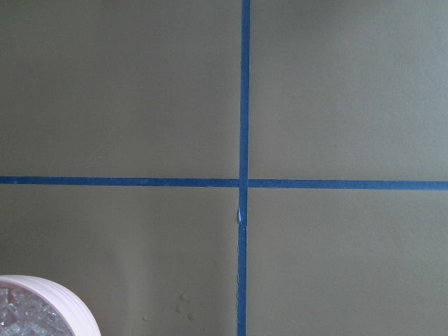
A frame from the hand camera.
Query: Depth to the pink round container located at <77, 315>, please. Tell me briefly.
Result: It's about 31.0 cm away.
